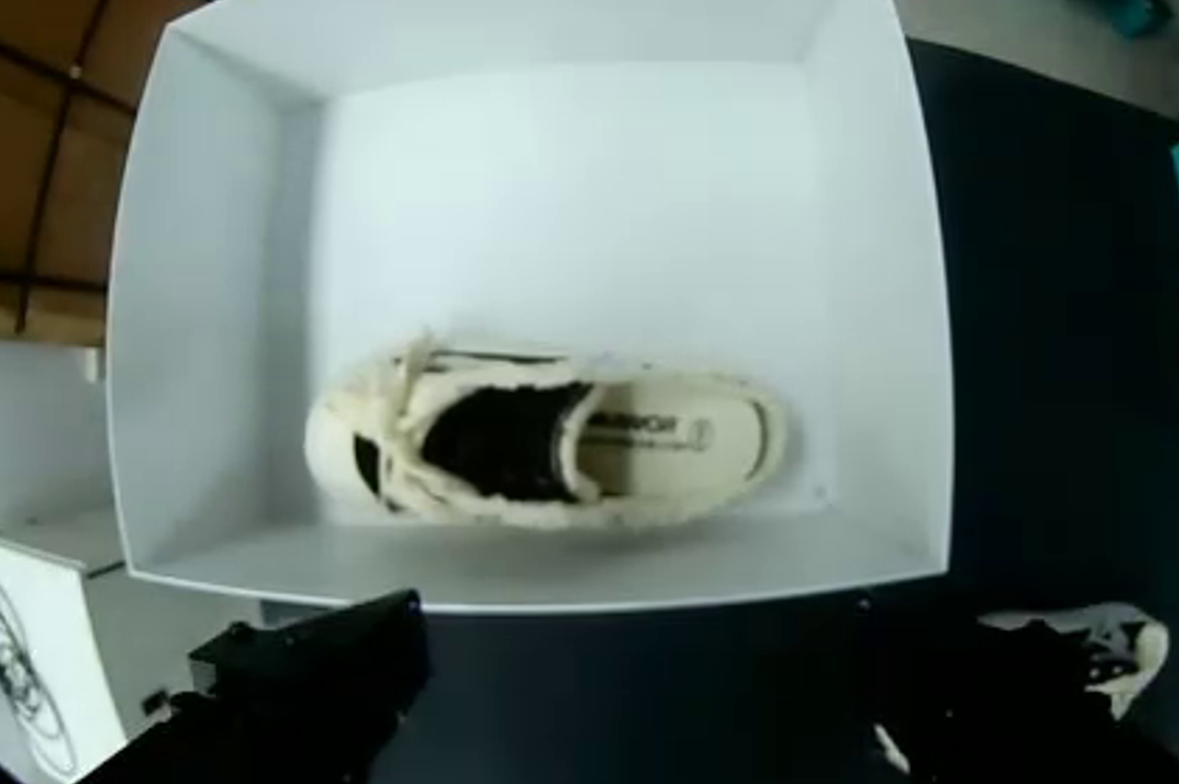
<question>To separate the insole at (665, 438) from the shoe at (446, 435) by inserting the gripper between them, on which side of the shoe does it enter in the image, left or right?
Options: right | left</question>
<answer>right</answer>
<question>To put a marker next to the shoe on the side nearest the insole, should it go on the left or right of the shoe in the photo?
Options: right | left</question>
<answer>right</answer>
